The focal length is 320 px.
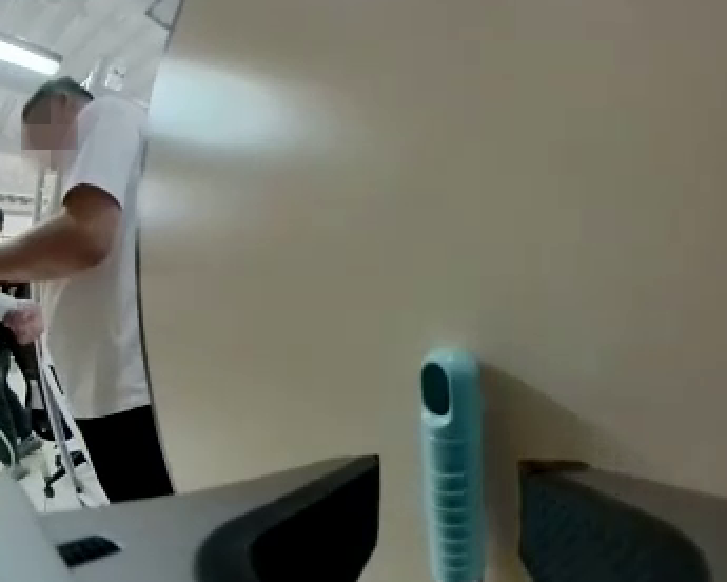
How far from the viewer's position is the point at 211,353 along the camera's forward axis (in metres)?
0.214

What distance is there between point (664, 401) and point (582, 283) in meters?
0.051

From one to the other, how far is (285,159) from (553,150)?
13.3 cm

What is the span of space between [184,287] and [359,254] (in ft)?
0.519

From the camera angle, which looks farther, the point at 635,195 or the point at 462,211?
the point at 462,211

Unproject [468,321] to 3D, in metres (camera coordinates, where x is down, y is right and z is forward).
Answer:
(0.011, 0.039, 0.113)

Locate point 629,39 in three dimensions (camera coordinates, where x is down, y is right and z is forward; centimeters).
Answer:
(-10.1, 9.3, 7.6)

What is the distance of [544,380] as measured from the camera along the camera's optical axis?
0.096 m

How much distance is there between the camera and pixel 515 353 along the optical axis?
103mm

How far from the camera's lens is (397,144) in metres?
0.132

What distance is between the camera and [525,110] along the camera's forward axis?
10.1cm

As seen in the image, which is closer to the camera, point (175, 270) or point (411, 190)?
point (411, 190)

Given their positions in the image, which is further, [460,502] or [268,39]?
[268,39]

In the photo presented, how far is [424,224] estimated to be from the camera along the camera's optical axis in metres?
0.125

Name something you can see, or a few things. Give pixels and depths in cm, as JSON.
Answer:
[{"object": "mop", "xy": [452, 488], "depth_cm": 9.0}, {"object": "board", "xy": [656, 150], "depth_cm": 7.4}]

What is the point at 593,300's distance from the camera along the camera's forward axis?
0.290 feet

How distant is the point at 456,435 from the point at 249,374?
13.8cm

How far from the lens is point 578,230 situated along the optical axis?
3.59 inches
